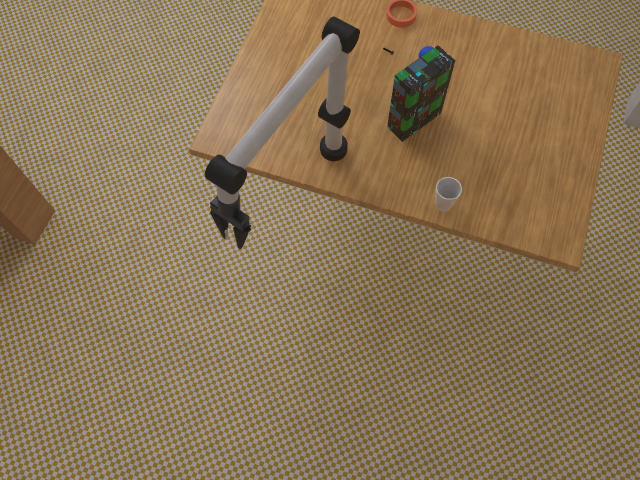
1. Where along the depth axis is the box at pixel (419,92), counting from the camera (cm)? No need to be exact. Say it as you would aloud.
One hundred sixty centimetres.
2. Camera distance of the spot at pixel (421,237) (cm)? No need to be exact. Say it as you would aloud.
Two hundred sixty-seven centimetres.
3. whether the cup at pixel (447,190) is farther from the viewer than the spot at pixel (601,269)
No.
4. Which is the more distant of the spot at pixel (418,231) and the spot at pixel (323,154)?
The spot at pixel (418,231).
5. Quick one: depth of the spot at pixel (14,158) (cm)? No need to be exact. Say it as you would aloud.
Two hundred eighty-five centimetres.
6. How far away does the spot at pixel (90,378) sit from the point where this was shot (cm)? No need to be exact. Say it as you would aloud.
Two hundred forty-four centimetres.
